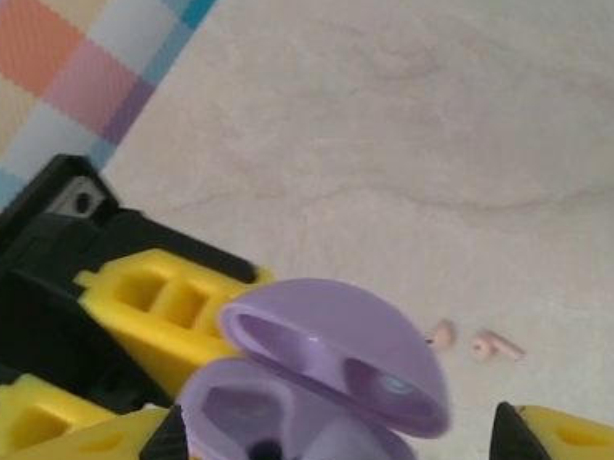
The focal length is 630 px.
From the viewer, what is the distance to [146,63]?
30.15 inches

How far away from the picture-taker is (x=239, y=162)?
604mm

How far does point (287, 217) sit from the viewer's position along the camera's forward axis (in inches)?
21.64

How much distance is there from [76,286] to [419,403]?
7.9cm

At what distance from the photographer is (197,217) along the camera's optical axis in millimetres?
606

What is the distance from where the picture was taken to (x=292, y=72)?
613mm

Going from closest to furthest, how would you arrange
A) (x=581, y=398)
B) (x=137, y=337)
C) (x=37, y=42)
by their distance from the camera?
1. (x=137, y=337)
2. (x=581, y=398)
3. (x=37, y=42)

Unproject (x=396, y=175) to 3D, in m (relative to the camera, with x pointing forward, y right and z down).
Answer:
(0.507, 0.073, -0.044)

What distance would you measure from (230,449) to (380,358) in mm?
33

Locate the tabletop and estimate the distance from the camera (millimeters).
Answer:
(592, 56), 456 millimeters

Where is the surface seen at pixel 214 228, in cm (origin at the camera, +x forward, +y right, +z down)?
(59.0, -8.6, -0.2)

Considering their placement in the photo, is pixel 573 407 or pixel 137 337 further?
pixel 573 407

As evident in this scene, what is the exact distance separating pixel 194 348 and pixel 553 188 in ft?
1.193

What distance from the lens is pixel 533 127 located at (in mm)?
460

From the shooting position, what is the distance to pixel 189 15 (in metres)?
0.780

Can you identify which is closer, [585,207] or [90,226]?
[90,226]

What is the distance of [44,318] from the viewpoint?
157mm

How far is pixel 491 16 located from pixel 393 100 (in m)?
0.107
